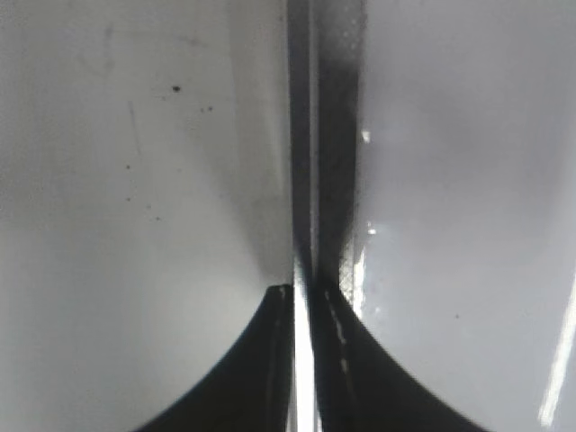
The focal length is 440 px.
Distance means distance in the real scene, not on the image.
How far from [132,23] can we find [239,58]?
0.024 metres

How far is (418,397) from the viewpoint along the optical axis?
0.228 ft

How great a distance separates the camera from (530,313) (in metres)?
0.125

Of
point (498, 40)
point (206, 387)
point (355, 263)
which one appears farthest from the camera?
point (355, 263)

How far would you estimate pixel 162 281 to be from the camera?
121mm

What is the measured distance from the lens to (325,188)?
10.9 centimetres

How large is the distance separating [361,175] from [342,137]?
0.035 feet

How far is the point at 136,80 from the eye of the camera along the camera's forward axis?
100mm

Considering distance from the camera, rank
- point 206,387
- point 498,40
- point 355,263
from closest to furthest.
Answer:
point 206,387
point 498,40
point 355,263

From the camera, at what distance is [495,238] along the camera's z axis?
116 millimetres

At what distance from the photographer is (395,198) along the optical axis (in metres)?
0.111

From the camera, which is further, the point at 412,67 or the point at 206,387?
the point at 412,67

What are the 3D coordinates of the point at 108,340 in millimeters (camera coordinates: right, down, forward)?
(-51, 40, 128)

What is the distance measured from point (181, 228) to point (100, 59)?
4.4cm

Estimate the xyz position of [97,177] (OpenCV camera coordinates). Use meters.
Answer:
(-0.047, -0.006, 0.109)

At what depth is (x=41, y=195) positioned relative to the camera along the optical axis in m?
0.111

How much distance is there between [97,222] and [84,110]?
29 millimetres

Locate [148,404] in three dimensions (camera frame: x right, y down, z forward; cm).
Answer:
(-4.3, 6.2, 13.7)

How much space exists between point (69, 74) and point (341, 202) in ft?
0.228

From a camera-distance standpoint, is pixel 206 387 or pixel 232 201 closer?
pixel 206 387

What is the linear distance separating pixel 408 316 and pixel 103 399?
0.095 metres

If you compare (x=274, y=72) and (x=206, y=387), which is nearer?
(x=206, y=387)

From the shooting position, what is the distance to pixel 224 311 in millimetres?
125
